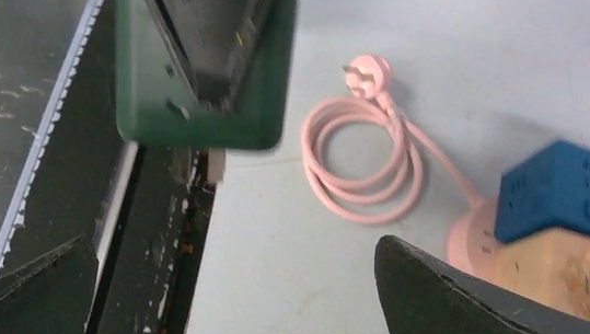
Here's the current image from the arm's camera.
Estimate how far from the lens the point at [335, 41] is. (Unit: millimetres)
Its depth is about 446 millimetres.
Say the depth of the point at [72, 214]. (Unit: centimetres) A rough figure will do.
The camera is 33 centimetres from the point at [72, 214].
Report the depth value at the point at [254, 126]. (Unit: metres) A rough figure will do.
0.15 metres from the camera.
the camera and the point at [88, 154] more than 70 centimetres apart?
Nope
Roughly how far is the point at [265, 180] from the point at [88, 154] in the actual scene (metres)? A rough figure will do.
~0.14 metres
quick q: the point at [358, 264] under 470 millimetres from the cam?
Yep
